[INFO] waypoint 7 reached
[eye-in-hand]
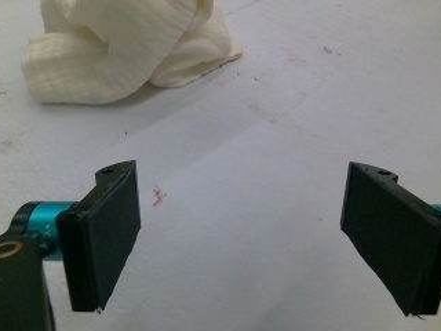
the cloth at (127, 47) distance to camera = 18 centimetres
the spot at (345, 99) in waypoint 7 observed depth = 22 centimetres
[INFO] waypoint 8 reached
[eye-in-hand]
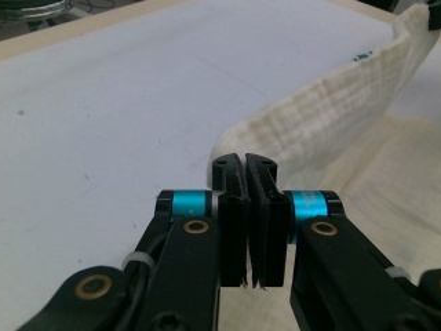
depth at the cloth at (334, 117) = 19 centimetres
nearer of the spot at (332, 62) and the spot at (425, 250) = The spot at (425, 250)
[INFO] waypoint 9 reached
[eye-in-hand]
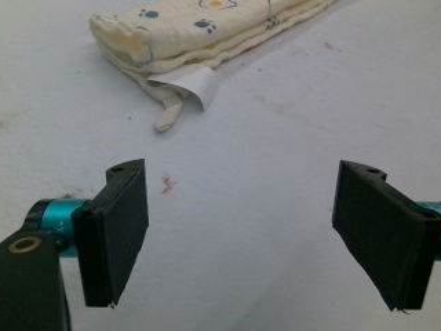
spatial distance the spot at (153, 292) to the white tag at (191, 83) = 12 centimetres
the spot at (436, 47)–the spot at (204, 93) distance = 24 centimetres
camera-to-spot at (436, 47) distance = 28 centimetres
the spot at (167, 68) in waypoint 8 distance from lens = 34 centimetres
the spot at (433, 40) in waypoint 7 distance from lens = 27 centimetres
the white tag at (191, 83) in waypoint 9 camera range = 19 centimetres
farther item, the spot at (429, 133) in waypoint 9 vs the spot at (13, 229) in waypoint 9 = The spot at (429, 133) in waypoint 9
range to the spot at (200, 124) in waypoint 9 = 18 centimetres
